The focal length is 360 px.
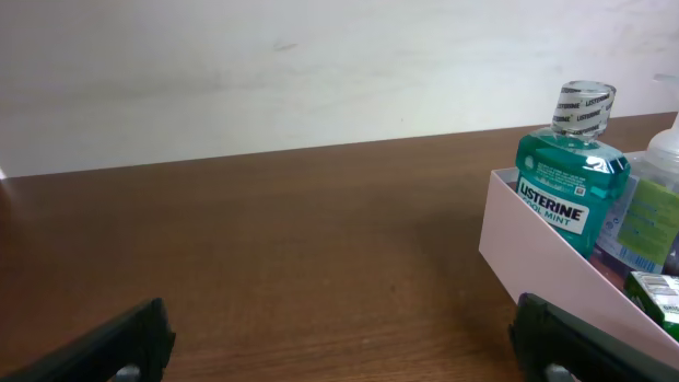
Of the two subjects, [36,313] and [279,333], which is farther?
[36,313]

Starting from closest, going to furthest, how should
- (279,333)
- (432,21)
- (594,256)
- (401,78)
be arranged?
(279,333)
(594,256)
(432,21)
(401,78)

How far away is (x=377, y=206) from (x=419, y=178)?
3.49 inches

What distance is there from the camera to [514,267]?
295mm

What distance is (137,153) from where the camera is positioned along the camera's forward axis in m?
0.609

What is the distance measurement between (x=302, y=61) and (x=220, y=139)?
19.2cm

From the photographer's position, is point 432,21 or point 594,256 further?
point 432,21

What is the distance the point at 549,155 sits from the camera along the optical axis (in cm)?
25.7

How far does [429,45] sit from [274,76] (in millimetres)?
248

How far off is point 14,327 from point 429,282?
0.380 meters

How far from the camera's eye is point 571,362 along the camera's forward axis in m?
0.071

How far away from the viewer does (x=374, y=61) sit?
562mm

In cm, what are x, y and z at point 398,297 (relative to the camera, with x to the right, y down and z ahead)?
(5.3, 9.6, 31.9)

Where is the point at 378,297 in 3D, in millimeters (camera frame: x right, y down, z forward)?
(36, 96, 321)

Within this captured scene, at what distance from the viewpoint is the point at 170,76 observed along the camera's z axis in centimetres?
55.1

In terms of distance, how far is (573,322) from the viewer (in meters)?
0.074

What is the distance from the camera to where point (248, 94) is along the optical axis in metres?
0.574

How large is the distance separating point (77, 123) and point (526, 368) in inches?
27.48

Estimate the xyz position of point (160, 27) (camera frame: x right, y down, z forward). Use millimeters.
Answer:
(-262, -238, 517)

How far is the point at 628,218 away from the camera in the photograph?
294 mm

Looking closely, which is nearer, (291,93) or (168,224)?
(168,224)

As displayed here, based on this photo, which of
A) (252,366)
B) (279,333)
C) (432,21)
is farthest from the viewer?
(432,21)

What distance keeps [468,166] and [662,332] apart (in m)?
0.368
